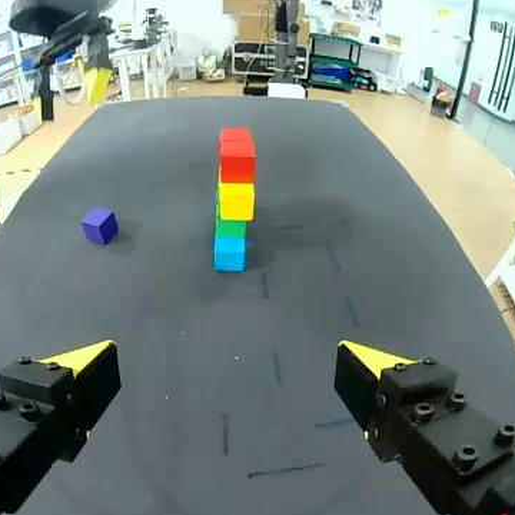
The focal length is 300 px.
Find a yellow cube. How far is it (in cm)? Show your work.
Pixel: (236, 196)
Endpoints: (236, 183), (236, 219)
Apparent size = 219 − 183 = 36 px
Physical size ≈ 3.2 cm
Depth = focal length × physical size ÷ apparent size = 300 × 3.2 ÷ 36 = 26.7 cm
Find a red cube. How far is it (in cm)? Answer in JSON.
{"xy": [236, 153], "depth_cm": 25.9}
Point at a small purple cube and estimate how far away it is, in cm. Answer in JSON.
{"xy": [100, 222], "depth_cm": 32.0}
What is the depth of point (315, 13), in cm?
352.3
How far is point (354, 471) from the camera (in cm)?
16.8
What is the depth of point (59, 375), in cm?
6.2
